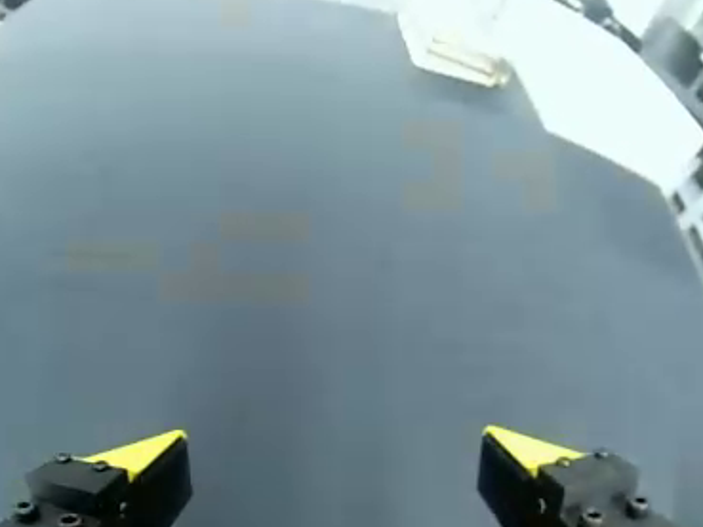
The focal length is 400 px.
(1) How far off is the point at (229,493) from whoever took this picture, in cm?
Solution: 20.2 centimeters.
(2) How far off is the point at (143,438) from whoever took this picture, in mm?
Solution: 205 millimeters.
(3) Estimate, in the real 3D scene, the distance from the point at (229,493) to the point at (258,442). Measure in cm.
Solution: 3.7 centimeters.
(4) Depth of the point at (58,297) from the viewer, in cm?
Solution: 23.6 centimeters.
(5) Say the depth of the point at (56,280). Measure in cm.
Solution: 24.2 centimeters.
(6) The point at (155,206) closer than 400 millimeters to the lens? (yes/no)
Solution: Yes.
